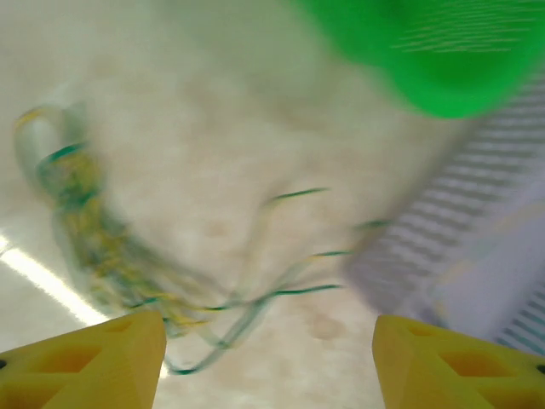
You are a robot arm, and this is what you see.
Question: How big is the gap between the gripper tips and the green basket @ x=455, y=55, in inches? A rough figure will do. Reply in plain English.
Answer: The gap from the gripper tips to the green basket is around 8 inches.

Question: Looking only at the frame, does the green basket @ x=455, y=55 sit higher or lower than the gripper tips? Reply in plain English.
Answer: The green basket @ x=455, y=55 is higher in the frame.

